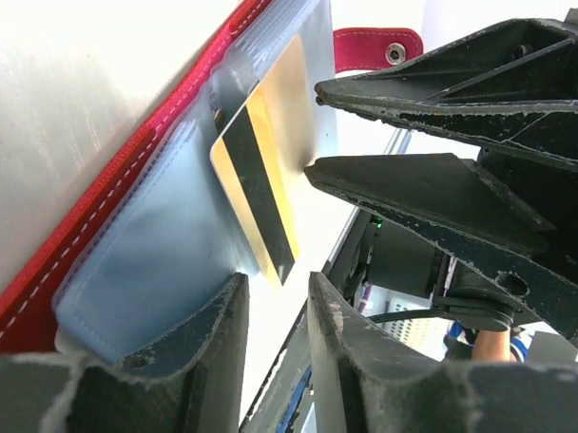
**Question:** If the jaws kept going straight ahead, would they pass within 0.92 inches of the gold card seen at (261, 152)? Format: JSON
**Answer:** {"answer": false}

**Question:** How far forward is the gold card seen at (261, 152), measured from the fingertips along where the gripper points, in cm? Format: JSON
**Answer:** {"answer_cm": 1.7}

